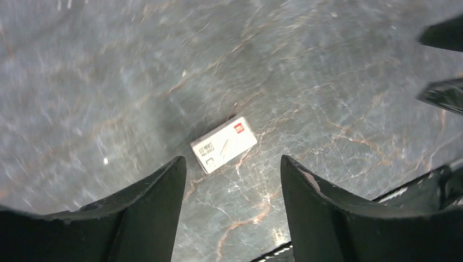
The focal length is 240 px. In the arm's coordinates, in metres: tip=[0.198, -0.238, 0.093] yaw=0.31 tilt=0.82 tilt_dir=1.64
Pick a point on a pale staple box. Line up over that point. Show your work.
Pale staple box: at (230, 139)
Spot straight below the gripper: (214, 145)
Gap right in the image: about 0.015 m
Gap up in the image: about 0.005 m
Image right, in the arm's axes = (cos(yaw), sin(yaw)) = (cos(0.31), sin(0.31)) = (0.952, 0.305)
Image up, in the arm's axes = (-sin(yaw), cos(yaw)) = (-0.305, 0.952)
Move = gap right * image right + gap up * image up = 0.015 * (0.952, 0.305) + 0.005 * (-0.305, 0.952) = (0.013, 0.009) m
Goal = tip + move = (0.198, -0.238) + (0.013, 0.009) = (0.211, -0.229) m
Distance to move = sqrt(0.013^2 + 0.009^2) = 0.016 m
Lined up before the move (within 0.02 m)? 0.016 < 0.02, so yes
